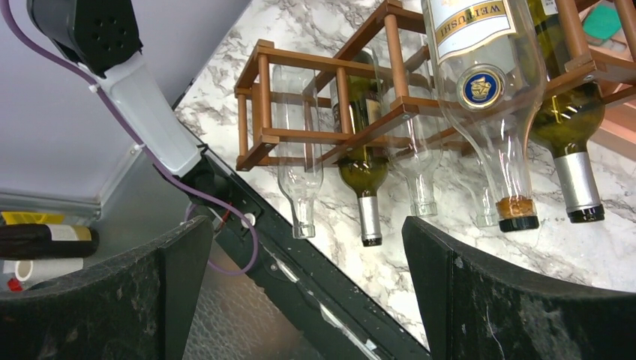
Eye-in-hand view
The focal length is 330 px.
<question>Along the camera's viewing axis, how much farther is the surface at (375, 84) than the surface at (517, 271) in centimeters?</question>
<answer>40.1 cm.</answer>
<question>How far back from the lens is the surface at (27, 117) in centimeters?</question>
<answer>58.0 cm.</answer>
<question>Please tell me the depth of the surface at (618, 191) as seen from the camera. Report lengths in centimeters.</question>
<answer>43.3 cm.</answer>
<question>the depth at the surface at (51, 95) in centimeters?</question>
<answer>58.7 cm.</answer>
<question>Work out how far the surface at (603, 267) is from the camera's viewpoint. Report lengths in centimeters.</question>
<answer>42.4 cm.</answer>
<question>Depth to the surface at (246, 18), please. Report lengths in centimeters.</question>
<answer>71.6 cm.</answer>
